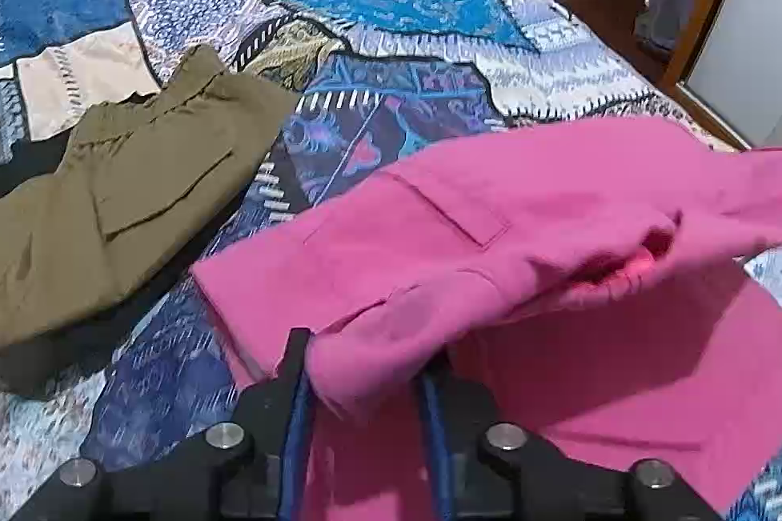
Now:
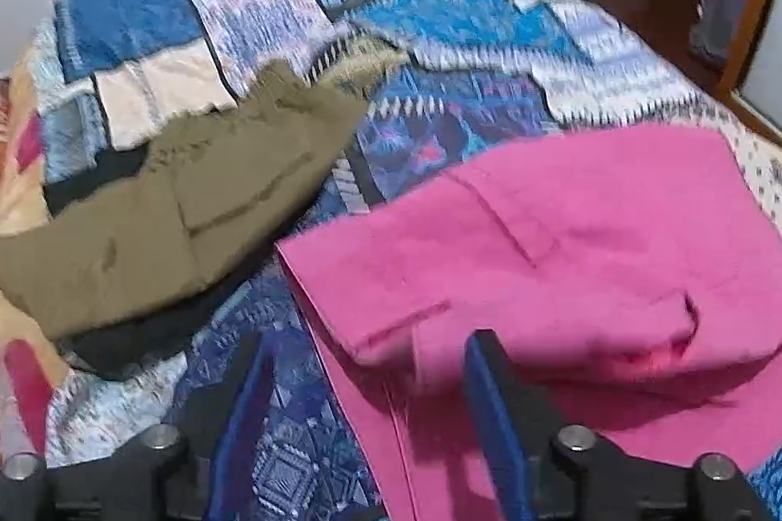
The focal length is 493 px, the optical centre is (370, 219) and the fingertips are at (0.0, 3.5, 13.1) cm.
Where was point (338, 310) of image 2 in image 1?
[259, 329]
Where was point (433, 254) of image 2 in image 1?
[370, 257]
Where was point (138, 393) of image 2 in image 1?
[57, 415]
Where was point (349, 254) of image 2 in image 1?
[275, 263]
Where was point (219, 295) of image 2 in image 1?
[136, 308]
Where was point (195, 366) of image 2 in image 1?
[112, 388]
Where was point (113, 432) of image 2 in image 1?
[36, 459]
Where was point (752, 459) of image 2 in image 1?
[718, 502]
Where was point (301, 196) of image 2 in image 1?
[224, 197]
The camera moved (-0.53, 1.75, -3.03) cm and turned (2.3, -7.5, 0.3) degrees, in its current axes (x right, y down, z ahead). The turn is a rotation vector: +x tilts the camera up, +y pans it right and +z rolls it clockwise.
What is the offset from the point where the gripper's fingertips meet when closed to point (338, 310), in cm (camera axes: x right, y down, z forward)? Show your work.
Same point in image 1: (259, 329)
Lens distortion: too large to triangulate
Estimated depth: about 22.2 cm
Right of the camera = (x - centre x) * depth / focal length = (338 - 370) * 22.2 / 493 = -1.4 cm
Down from the camera = (y - centre y) * depth / focal length = (310 - 219) * 22.2 / 493 = 4.1 cm
Offset = (right, down, depth) - fingertips = (-1.4, 4.1, 22.2) - (0.0, 3.5, 13.1) = (-1.4, 0.6, 9.1) cm
Would closing now pinch that exact spot? no
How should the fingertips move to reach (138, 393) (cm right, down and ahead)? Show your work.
Same point in image 1: (57, 415)
Lens distortion: too large to triangulate
Estimated depth: about 31.0 cm
Right of the camera: about -16.7 cm
Down from the camera: about 12.5 cm
Offset = (right, down, depth) - fingertips = (-16.7, 12.5, 31.0) - (0.0, 3.5, 13.1) = (-16.7, 9.0, 17.9) cm
Would closing now pinch that exact spot? no
